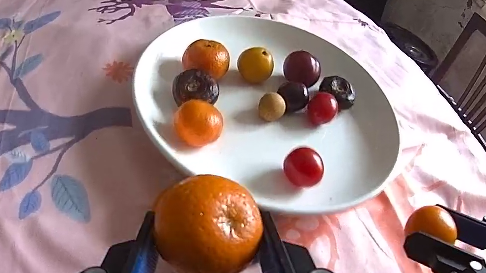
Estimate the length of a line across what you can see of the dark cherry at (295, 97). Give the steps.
True span ≈ 2.8 cm
Edge pixels: (289, 81), (300, 109)
Apparent span = √((300 - 289)² + (109 - 81)²) = 30 px
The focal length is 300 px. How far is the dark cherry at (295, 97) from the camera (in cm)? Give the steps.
Depth = focal length × true span / apparent span = 300 × 2.8 / 30 = 28.0 cm
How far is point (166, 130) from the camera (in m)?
0.24
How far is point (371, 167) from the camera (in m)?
0.24
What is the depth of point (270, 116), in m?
0.26
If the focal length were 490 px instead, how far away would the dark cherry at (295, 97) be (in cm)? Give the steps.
Depth = focal length × true span / apparent span = 490 × 2.8 / 30 = 45.7 cm
